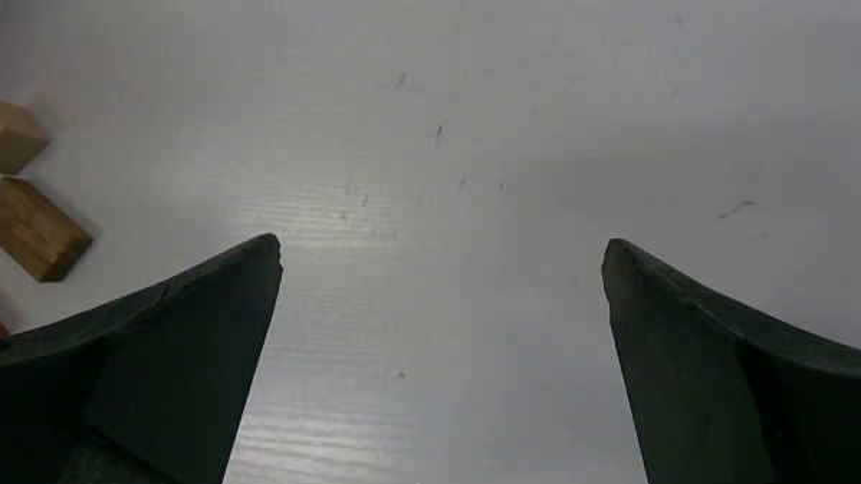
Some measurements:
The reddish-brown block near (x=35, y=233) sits 26.4 centimetres from the gripper's fingertips.
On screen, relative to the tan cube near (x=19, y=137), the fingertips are lower.
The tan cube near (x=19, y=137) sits 28.0 centimetres from the gripper's fingertips.
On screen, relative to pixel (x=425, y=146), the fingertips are lower.
